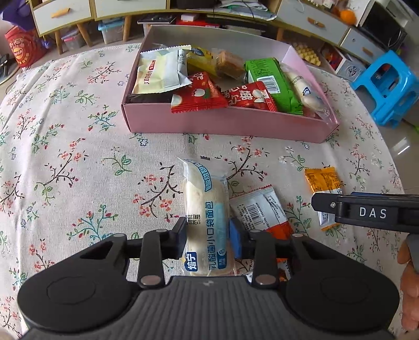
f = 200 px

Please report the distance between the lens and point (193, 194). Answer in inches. The image puts point (193, 194) at a depth of 5.8 inches.
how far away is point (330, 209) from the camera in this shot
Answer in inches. The distance from the camera to point (330, 209) is 5.6 inches.
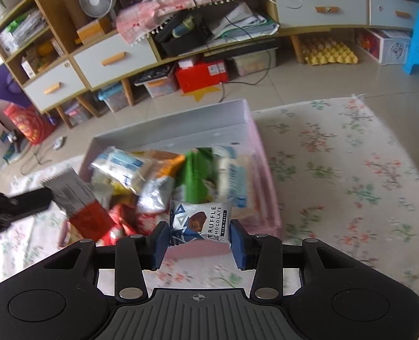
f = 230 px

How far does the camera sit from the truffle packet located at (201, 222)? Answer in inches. The distance from the camera to the truffle packet located at (201, 222) is 5.3 inches.
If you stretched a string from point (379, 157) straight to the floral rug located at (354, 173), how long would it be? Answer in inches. Measured in 3D, the distance from point (379, 157) to the floral rug located at (354, 173) is 1.9 inches.
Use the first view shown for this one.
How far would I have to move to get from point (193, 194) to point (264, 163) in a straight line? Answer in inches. Taking depth into account, point (193, 194) and point (264, 163) are 3.7 inches apart.
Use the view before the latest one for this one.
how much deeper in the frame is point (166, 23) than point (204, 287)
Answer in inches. Point (166, 23) is farther from the camera than point (204, 287) by 25.8 inches.
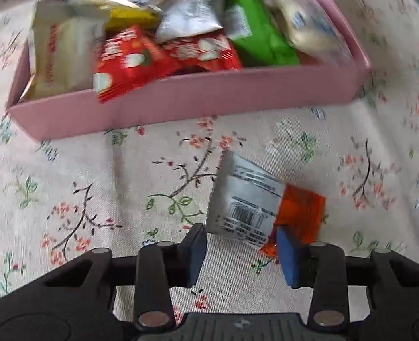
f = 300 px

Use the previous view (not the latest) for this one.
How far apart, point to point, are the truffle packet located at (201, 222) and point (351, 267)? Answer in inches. The distance separating the truffle packet located at (201, 222) and point (351, 267) is roughly 3.5 inches.
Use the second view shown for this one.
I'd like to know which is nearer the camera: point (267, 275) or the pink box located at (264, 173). Of point (267, 275) and the pink box located at (264, 173), nearest the camera position is point (267, 275).
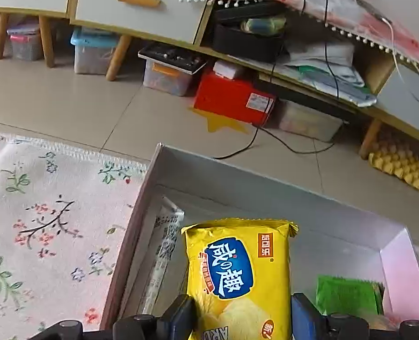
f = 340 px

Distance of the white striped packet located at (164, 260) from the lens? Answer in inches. Looking through the camera, the white striped packet located at (164, 260) is about 7.8 inches away.
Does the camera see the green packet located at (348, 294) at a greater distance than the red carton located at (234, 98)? No
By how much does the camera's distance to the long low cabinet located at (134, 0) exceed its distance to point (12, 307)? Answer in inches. The extra depth of the long low cabinet located at (134, 0) over point (12, 307) is 24.5 inches.
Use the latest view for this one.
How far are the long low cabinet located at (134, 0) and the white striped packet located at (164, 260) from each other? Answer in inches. As the crow flies, the long low cabinet located at (134, 0) to the white striped packet located at (164, 260) is 31.5 inches.
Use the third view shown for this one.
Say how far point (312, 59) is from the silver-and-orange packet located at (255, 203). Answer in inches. The segment joining point (312, 59) and the silver-and-orange packet located at (255, 203) has a length of 4.1 inches.
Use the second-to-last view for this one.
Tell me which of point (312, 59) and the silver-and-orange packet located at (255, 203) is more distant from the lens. Of point (312, 59) and the silver-and-orange packet located at (255, 203), the camera is farther from point (312, 59).
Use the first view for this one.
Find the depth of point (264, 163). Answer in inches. From the lens, point (264, 163) is about 8.0 inches away.
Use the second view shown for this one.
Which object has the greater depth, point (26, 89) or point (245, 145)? When point (26, 89) and point (245, 145) are compared by camera distance, the farther is point (26, 89).
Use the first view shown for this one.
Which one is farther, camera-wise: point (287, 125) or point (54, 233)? Depth comparison of point (287, 125) and point (54, 233): the farther is point (287, 125).
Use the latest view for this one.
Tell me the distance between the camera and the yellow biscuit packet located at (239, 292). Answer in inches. The z-distance from the camera to the yellow biscuit packet located at (239, 292) is 5.3 inches.
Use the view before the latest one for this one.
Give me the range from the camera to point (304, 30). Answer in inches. Measured from the camera, point (304, 30) is 6.7 inches away.
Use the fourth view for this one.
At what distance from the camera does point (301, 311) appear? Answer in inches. The distance between the camera and point (301, 311) comes out to 4.4 inches.
